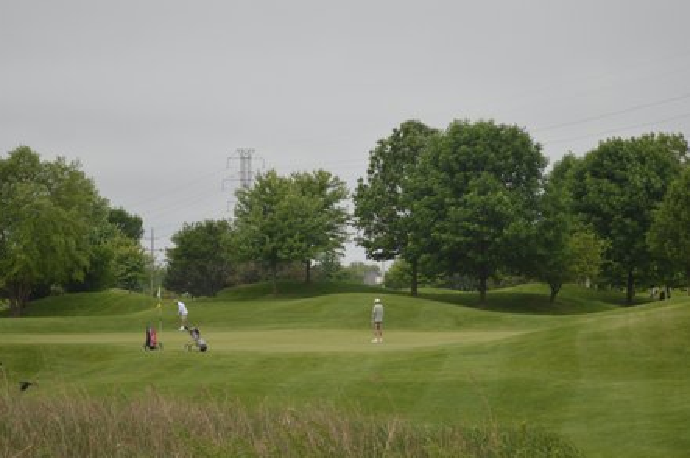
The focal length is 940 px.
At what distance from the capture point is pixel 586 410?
2064 centimetres

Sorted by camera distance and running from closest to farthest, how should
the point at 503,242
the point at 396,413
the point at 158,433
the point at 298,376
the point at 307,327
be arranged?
the point at 158,433
the point at 396,413
the point at 298,376
the point at 307,327
the point at 503,242

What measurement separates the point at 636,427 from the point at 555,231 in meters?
52.4

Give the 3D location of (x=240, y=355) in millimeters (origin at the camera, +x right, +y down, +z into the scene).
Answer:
(-3323, 4045, 29921)

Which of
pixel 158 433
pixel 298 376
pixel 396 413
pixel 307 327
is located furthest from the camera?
pixel 307 327

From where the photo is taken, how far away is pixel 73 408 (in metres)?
18.5

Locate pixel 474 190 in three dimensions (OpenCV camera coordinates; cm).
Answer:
(960, -283, 6988)

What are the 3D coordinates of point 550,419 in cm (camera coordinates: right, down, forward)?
(447, 415, 2030)

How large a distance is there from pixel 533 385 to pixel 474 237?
46697 mm

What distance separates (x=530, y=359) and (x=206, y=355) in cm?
1022

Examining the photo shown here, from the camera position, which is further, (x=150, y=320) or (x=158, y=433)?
(x=150, y=320)

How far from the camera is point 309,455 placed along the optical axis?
48.4 ft

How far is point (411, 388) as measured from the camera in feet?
77.4

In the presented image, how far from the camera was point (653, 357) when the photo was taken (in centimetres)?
2562

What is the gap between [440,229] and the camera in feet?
236

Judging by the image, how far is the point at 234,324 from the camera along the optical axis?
5909cm

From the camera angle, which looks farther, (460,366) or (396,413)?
(460,366)

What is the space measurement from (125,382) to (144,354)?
5.65 m

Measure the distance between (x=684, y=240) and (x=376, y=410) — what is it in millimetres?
51600

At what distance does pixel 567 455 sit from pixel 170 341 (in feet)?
98.6

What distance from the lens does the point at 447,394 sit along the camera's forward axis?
22767 millimetres

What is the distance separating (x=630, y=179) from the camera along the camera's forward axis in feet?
256
